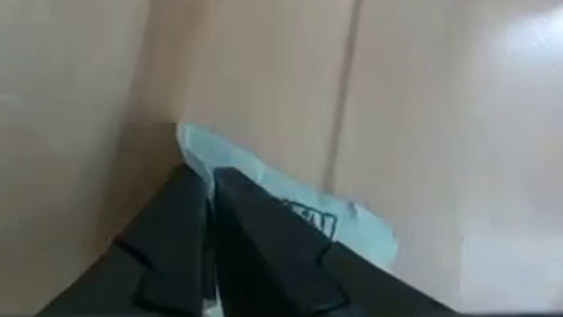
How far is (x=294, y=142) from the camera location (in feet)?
0.401

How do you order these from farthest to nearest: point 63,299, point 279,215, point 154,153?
1. point 154,153
2. point 279,215
3. point 63,299

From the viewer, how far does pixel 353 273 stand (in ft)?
0.232

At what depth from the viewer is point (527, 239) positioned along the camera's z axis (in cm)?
15.4

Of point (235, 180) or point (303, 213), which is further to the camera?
point (303, 213)

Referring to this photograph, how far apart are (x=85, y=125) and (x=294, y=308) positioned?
2.16 inches

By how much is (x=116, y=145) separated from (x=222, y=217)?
2.6 centimetres

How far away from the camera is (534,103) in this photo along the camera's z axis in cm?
15.7

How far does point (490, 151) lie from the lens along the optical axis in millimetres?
149

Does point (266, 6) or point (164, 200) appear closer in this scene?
point (164, 200)

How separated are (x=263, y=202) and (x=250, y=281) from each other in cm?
1.5

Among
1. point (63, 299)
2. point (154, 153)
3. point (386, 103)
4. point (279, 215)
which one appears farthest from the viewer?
point (386, 103)

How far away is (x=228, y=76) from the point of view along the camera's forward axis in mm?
115

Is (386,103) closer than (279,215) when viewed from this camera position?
No

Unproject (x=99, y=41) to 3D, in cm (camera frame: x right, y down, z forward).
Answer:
(-3.2, -2.1, 10.2)

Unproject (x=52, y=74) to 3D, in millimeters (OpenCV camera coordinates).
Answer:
(-39, -14, 98)

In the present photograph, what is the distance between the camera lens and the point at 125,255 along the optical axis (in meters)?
0.072

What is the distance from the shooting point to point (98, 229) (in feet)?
0.334

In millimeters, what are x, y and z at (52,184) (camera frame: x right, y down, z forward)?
(-39, 5, 98)

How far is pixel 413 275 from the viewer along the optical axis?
137 mm
